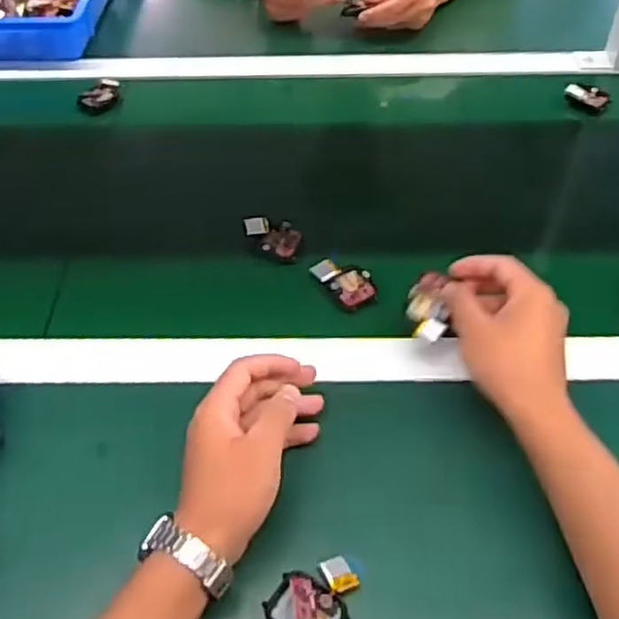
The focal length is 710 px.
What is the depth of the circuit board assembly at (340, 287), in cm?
62.7
